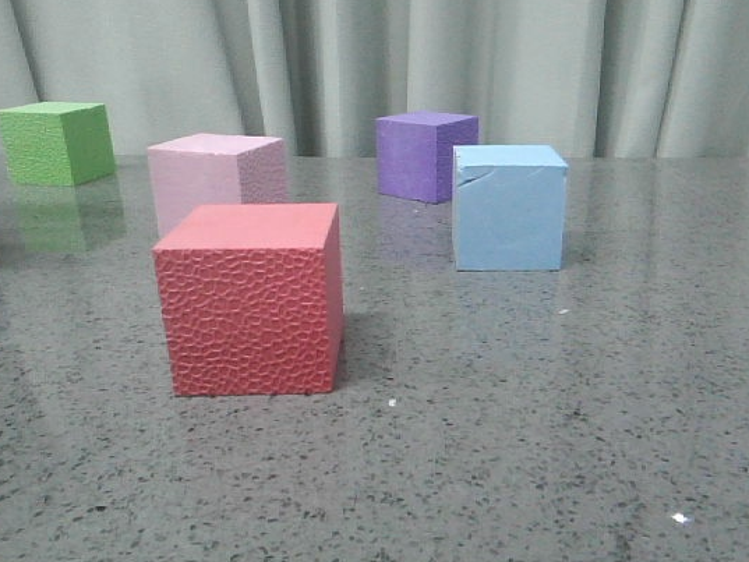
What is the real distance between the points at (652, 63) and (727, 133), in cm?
12.4
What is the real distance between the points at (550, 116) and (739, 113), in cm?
21.0
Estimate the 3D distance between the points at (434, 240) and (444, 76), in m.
0.22
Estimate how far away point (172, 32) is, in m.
0.65
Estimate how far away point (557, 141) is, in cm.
68.9
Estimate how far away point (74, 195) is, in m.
0.57
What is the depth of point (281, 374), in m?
0.26
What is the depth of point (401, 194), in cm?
54.4
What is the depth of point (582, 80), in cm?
66.5
